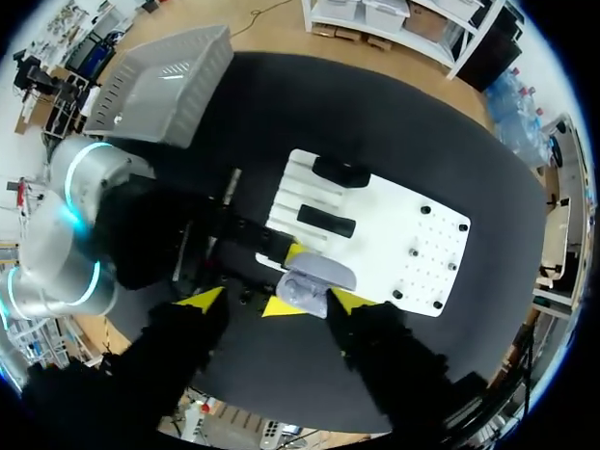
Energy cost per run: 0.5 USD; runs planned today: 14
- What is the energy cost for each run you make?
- Each run costs 0.5 USD in energy.
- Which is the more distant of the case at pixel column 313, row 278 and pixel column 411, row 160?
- pixel column 411, row 160
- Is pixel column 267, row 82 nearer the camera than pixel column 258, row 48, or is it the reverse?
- pixel column 267, row 82
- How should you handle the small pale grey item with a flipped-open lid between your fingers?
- Grip it gently, avoid straining the lid.
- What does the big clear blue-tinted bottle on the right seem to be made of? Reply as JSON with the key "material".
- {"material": "plastic"}
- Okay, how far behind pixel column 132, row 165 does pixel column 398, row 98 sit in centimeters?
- about 11.5cm
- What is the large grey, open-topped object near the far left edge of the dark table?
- It is a grey storage bin.
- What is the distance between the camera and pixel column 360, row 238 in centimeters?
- about 25.1cm
